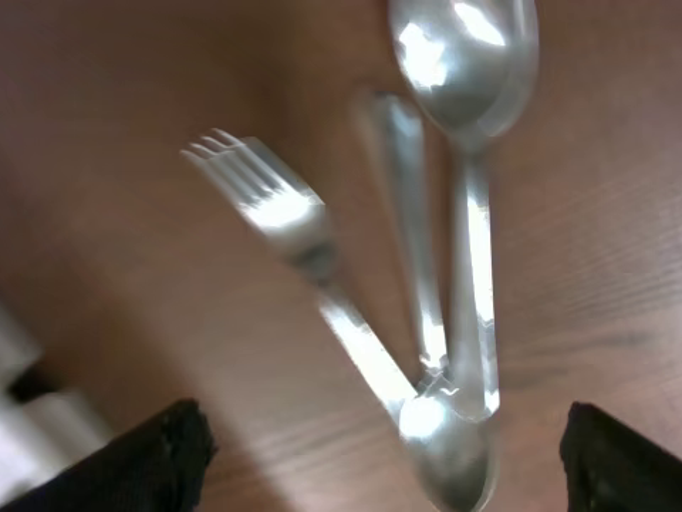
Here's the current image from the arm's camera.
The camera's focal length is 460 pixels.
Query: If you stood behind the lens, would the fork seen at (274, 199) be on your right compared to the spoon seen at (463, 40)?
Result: no
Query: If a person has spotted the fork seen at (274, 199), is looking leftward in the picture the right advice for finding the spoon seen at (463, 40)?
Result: no
